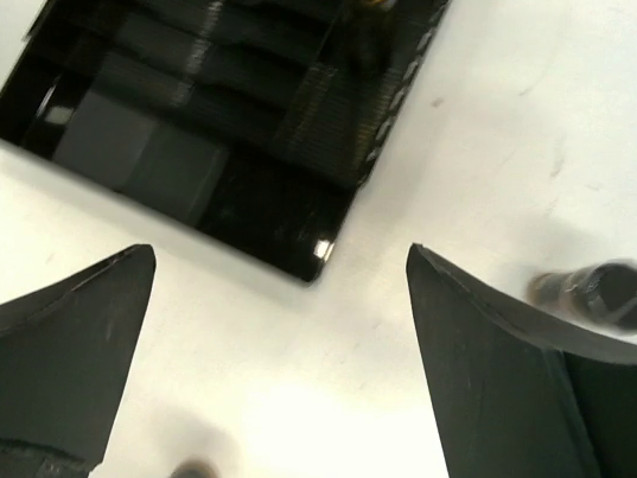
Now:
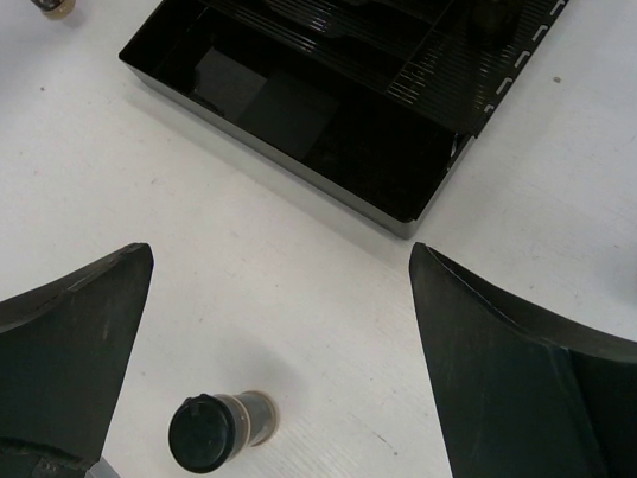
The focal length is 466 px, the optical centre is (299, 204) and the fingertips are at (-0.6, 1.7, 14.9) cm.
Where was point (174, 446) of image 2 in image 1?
out of view
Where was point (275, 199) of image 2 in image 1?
[180, 263]
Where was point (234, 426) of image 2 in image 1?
out of view
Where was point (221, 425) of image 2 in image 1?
out of view
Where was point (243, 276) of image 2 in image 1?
[160, 348]
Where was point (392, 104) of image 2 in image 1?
[277, 162]
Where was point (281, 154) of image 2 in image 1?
[177, 221]
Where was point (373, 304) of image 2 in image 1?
[291, 355]
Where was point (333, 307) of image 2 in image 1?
[255, 365]
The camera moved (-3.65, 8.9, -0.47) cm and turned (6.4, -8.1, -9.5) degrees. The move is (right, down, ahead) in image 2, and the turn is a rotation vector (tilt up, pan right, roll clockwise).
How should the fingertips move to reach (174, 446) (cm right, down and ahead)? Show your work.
In image 1: out of view, so can't triangulate
Depth by eye ≈ 26.7 cm
Right of the camera ≈ -7.2 cm
Down from the camera ≈ 14.1 cm
Offset = (right, down, depth) − fingertips = (-7.2, 14.1, 26.7) − (-0.6, 1.7, 14.9) = (-6.6, 12.4, 11.8) cm
Would the fingertips close on that exact spot? no
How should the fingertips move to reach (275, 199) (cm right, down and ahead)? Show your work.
In image 1: (180, 263)
Lens distortion: small
Without the rotation = (180, 263) rotated by (-6.4, 8.1, 9.5) degrees = (234, 299)
Disparity in y = 299 − 199 = 100 px
Pixels from centre = 299 − 204 = 95 px
Depth = (focal length × move down − pixels from centre × move ahead) ÷ disparity = (466 × 8.9 − 95 × (-0.47)) ÷ 100 = (4147.4 − (-44.65)) ÷ 100 = 4192.05 ÷ 100 = 41.9 cm
Right of the camera = (x − centre x) × depth ÷ focal length = (275 − 299) × 41.9 ÷ 466 = -2.2 cm
Down from the camera = (y − centre y) × depth ÷ focal length = (199 − 204) × 41.9 ÷ 466 = -0.4 cm
Offset = (right, down, depth) − fingertips = (-2.2, -0.4, 41.9) − (-0.6, 1.7, 14.9) = (-1.6, -2.1, 27.0) cm
Would the fingertips close on that exact spot? no
